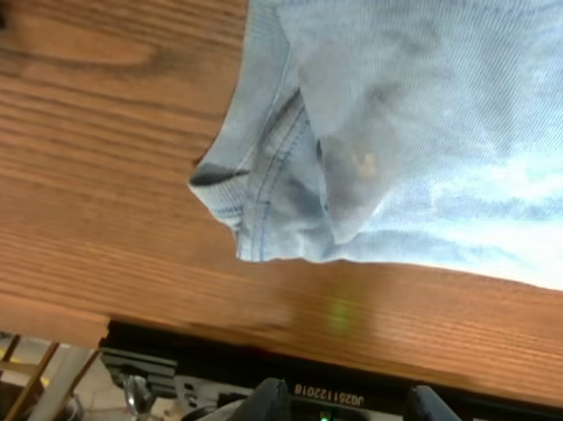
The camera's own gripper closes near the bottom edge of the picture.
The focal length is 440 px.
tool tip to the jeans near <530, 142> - 0.094 m.
